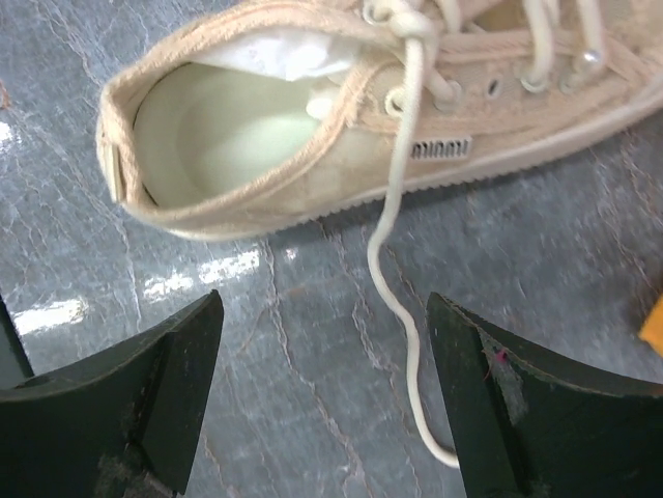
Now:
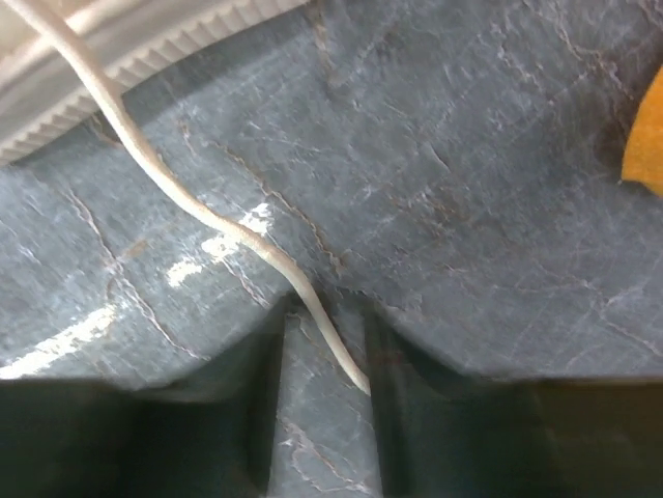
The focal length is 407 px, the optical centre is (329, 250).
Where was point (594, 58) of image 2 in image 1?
[631, 255]
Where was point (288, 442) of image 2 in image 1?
[346, 468]
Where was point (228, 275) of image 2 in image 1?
[353, 328]
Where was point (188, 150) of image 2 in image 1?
[360, 239]
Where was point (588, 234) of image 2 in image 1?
[605, 365]
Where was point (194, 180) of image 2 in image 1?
[356, 258]
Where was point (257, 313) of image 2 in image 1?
[362, 360]
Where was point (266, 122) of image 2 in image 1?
[419, 236]
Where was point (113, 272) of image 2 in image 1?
[271, 303]
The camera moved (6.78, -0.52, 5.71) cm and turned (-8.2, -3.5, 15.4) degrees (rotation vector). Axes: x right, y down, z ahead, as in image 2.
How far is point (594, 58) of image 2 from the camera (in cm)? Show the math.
In image 1: (631, 255)
Lens distortion: small
Corrected for the turn = (631, 255) rotated by (8.2, 3.5, -15.4) degrees = (661, 106)
Parallax in x = 661 − 594 = 67 px
Pixels from centre = 661 − 329 = 332 px
Depth = (focal length × move right − pixels from centre × move ahead) ÷ parallax = (407 × 6.78 − 332 × 5.71) ÷ 67 = (2759.46 − 1895.72) ÷ 67 = 863.74 ÷ 67 = 12.9 cm
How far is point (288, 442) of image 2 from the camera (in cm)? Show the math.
In image 1: (346, 468)
Lens distortion: small
Corrected for the turn = (346, 468) rotated by (8.2, 3.5, -15.4) degrees = (416, 385)
Parallax in x = 416 − 288 = 128 px
Pixels from centre = 416 − 329 = 87 px
Depth = (focal length × move right − pixels from centre × move ahead) ÷ parallax = (407 × 6.78 − 87 × 5.71) ÷ 128 = (2759.46 − 496.77) ÷ 128 = 2262.69 ÷ 128 = 17.7 cm
